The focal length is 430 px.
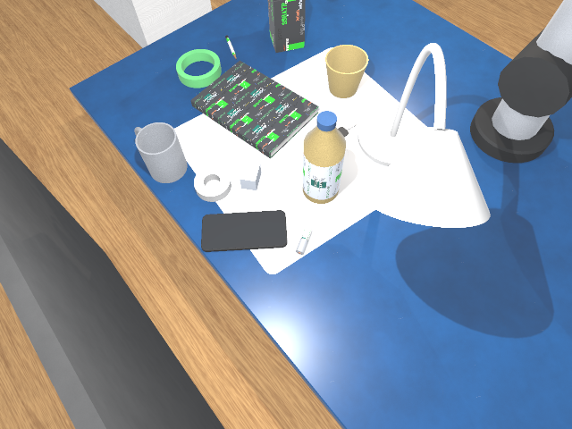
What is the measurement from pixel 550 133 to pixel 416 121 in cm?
24.2

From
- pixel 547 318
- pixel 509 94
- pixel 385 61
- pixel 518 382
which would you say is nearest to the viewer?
pixel 518 382

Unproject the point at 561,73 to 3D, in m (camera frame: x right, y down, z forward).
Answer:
(0.412, -0.211, 0.669)

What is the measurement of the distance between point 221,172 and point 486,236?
492mm

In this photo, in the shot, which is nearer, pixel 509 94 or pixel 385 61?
pixel 509 94

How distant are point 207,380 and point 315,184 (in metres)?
0.816

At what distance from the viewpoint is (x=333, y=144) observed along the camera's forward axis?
2.243 feet

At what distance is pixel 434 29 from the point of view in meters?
1.044

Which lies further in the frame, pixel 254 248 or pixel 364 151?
pixel 364 151

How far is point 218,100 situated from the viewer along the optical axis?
923 mm

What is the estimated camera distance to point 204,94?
0.933m

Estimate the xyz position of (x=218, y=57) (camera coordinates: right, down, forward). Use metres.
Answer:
(-0.154, -0.357, 0.981)

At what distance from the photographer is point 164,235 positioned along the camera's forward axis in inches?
60.38

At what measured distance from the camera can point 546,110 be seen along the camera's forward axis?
724 millimetres

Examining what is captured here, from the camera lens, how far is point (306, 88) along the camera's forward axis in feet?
3.149

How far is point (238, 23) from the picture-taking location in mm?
1074

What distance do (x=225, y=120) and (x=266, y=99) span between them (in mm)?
101

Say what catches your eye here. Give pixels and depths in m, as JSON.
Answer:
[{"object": "cup", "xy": [345, 63], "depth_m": 0.940}, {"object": "book", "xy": [255, 108], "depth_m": 0.909}, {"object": "battery", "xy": [304, 240], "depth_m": 0.760}]
